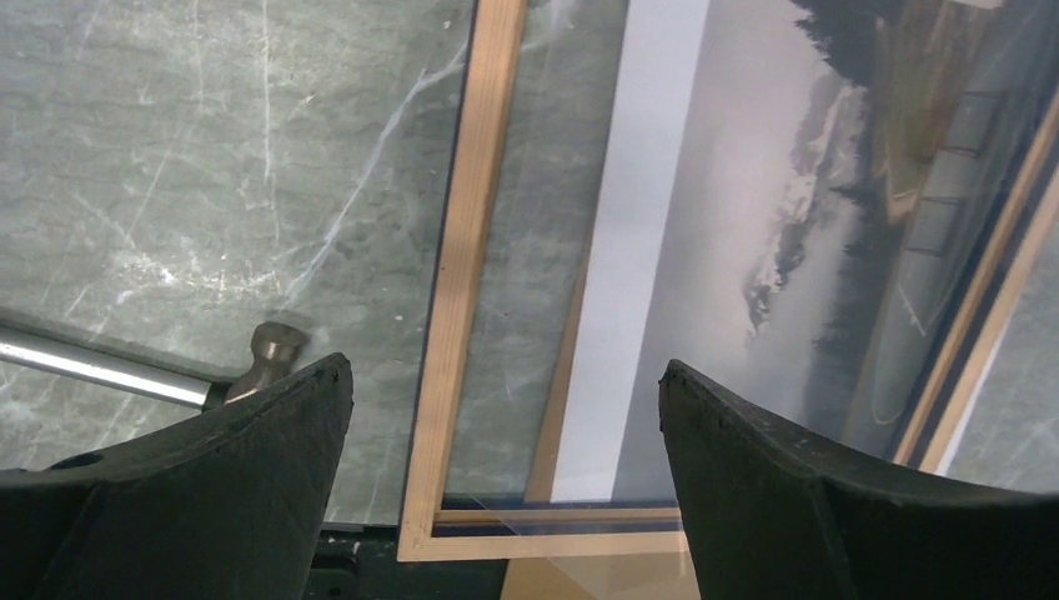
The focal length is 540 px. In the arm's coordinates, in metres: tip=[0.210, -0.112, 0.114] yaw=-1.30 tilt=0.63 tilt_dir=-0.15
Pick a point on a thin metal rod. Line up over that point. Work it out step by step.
Thin metal rod: pixel (31, 350)
Spot straight below the gripper: (455, 283)
Error right in the image ≈ -0.162 m
Error up in the image ≈ -0.019 m
Image right, in the arm's axes = (cos(yaw), sin(yaw)) = (cos(-1.30), sin(-1.30)) = (0.267, -0.964)
Image up, in the arm's axes = (-sin(yaw), cos(yaw)) = (0.964, 0.267)
Move = error right × image right + error up × image up = -0.162 × (0.267, -0.964) + (-0.019) × (0.964, 0.267) = (-0.062, 0.151) m
Target = tip + move = (0.210, -0.112) + (-0.062, 0.151) = (0.148, 0.039) m
Distance to move = √((-0.062)² + 0.151²) = 0.163 m
Lined up to begin with (within 0.02 m)? 0.163 ≥ 0.02, so no
